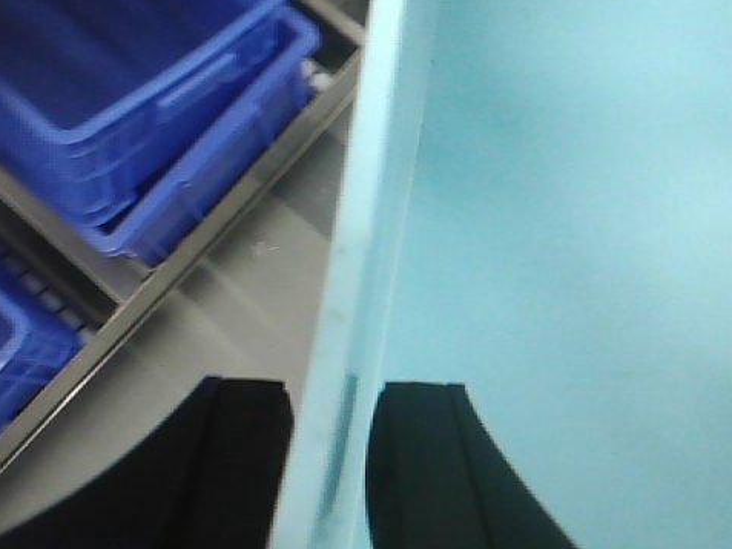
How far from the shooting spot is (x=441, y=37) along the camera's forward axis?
0.232m

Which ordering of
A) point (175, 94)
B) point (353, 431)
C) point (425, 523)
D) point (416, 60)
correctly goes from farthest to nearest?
point (175, 94), point (416, 60), point (353, 431), point (425, 523)

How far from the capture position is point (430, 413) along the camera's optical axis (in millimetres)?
105

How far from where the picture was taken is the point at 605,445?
208 millimetres

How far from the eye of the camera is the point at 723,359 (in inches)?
8.28

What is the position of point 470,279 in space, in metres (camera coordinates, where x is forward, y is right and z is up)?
(0.224, 0.031, -0.002)

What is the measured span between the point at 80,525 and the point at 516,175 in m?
0.173

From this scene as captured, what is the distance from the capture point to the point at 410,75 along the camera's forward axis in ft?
0.594

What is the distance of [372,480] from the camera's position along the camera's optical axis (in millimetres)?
111

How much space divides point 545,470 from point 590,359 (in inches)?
1.28

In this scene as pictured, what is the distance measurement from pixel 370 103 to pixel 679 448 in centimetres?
13.6

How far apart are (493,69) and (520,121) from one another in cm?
1.8

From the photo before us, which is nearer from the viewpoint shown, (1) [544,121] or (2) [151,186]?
(1) [544,121]

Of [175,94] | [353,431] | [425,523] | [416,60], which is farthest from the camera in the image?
[175,94]

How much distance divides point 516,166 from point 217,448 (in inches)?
6.02

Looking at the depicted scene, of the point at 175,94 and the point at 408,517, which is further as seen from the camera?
the point at 175,94

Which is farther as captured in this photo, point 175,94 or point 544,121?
point 175,94

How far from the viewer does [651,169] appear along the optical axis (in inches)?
8.47

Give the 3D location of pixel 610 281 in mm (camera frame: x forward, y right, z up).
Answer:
(215, 67, -2)

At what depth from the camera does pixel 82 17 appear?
0.915 metres

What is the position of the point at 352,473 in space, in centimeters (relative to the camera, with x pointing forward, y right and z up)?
(13.1, -0.2, -3.4)

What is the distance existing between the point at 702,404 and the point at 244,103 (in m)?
0.664

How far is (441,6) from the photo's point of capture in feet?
0.755
